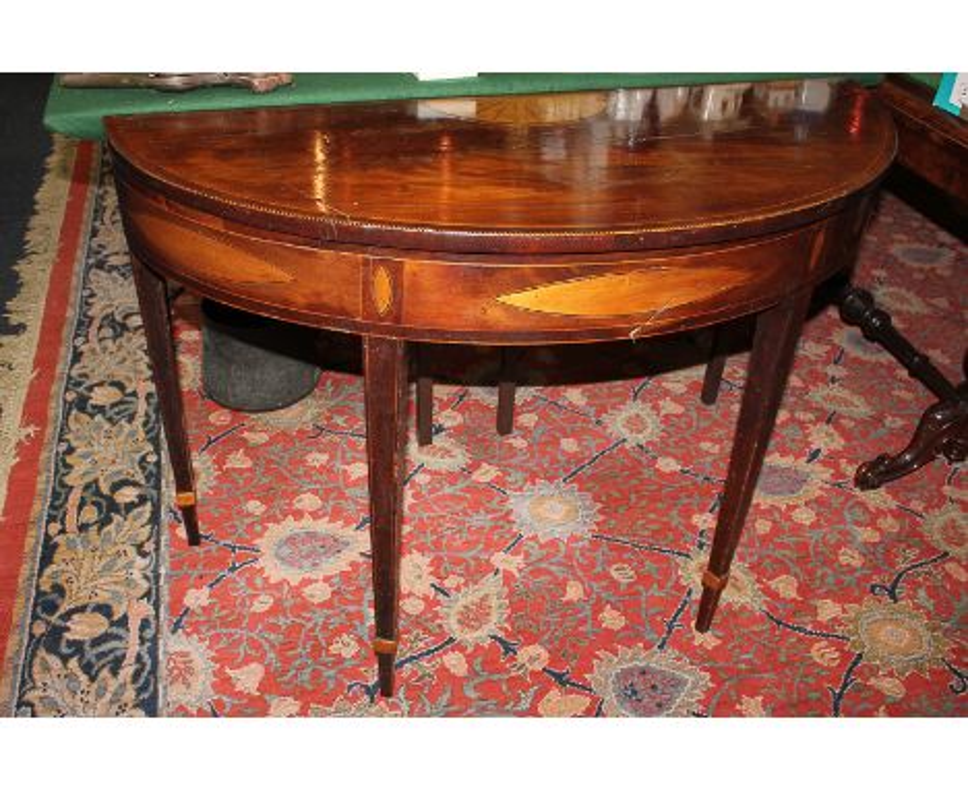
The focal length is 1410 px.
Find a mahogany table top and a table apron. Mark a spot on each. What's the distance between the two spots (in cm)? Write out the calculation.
Mahogany table top: at (524, 168), depth ≈ 202.8 cm
Table apron: at (485, 282), depth ≈ 188.0 cm
Difference in the image plane ≈ 18.4 cm
Depth difference = 202.8 − 188.0 = 14.8 cm
Straight-line distance = √(difference in the image plane² + depth difference²) = √(18.4² + 14.8²) = 23.6 cm
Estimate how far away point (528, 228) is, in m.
1.844
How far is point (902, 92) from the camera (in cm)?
265.6
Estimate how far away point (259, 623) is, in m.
2.588
